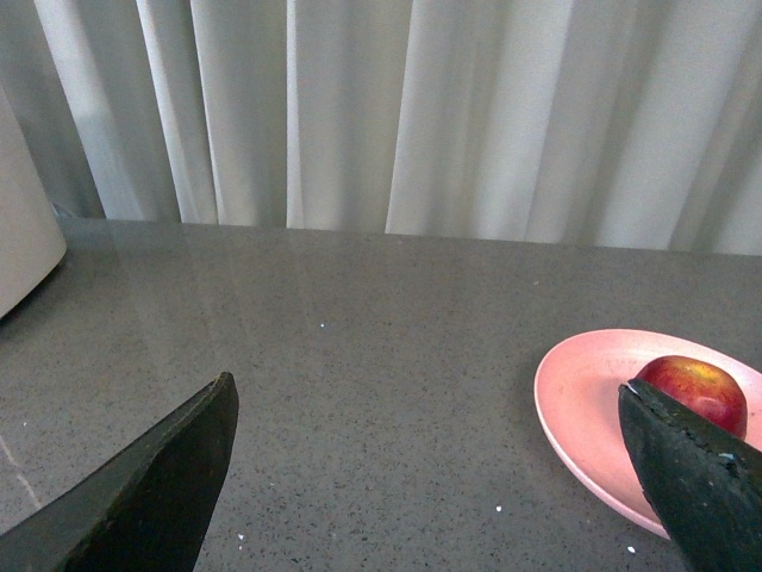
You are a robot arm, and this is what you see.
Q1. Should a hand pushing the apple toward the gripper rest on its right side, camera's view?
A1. yes

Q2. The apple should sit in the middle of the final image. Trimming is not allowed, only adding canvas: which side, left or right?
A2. right

